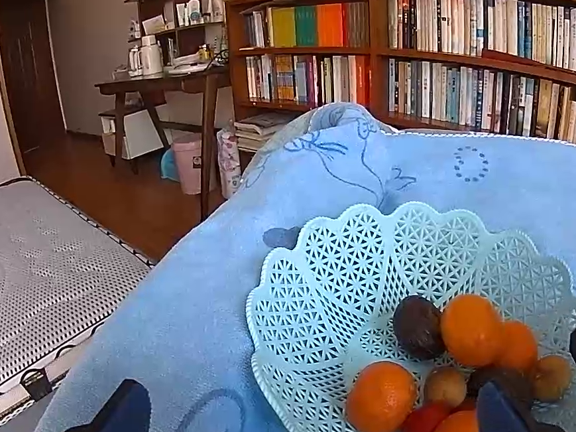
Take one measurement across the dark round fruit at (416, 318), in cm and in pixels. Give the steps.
True size ≈ 3.9 cm
Endpoints: (414, 295), (421, 360)
Size in the image = √((421 - 414)² + (360 - 295)²) = 65 px
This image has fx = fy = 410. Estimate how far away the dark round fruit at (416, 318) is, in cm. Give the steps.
Distance from the camera = focal length · true size / size in the image = 410 · 3.9 / 65 = 24.6 cm
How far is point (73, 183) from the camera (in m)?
2.710
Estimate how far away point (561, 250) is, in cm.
33.6
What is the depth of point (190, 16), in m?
1.945
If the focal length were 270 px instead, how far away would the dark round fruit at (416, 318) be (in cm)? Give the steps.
Distance from the camera = focal length · true size / size in the image = 270 · 3.9 / 65 = 16.2 cm
